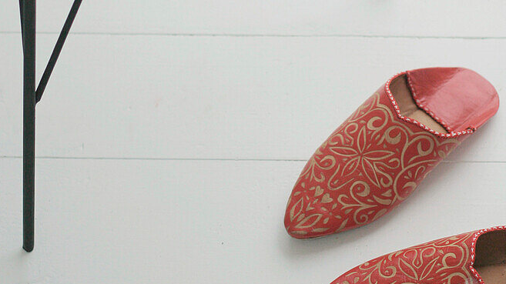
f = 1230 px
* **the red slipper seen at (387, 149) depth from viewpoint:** 121 centimetres
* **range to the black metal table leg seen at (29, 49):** 107 centimetres
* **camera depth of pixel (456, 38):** 135 centimetres
